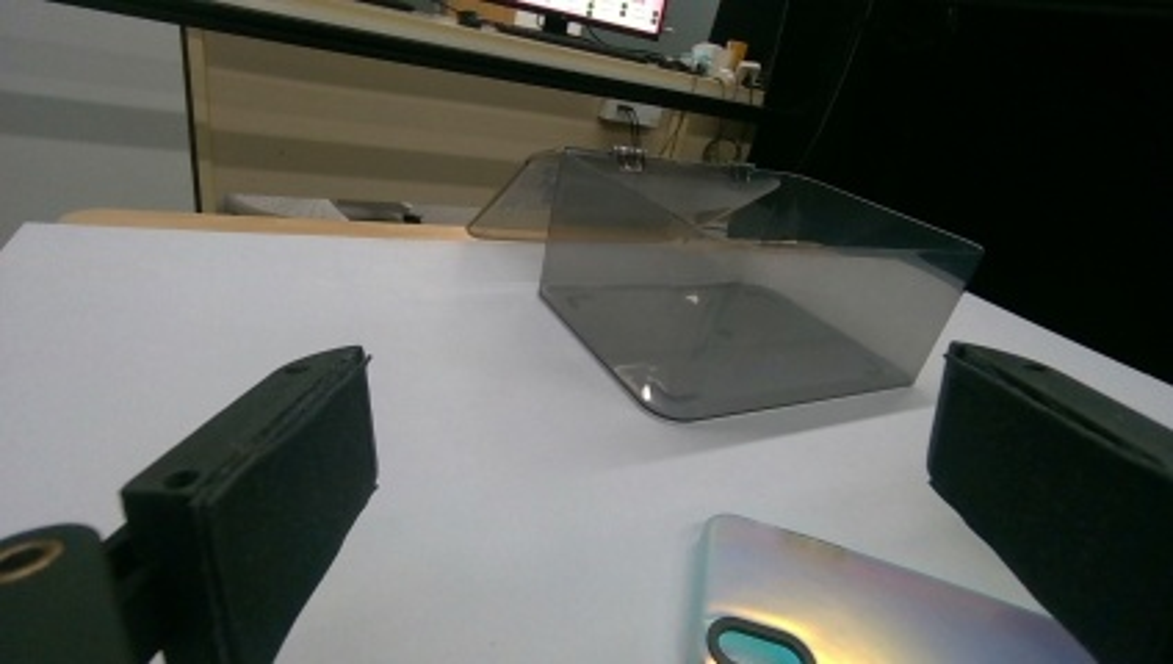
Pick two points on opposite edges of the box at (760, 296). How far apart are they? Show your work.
True span ≈ 25.5 cm
Opposite edges: (542, 277), (950, 313)
Span in the image = √((950 − 542)² + (313 − 277)²) = 410 px
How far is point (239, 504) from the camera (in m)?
0.060
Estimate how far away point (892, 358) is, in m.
0.369
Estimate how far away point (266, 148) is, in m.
1.301
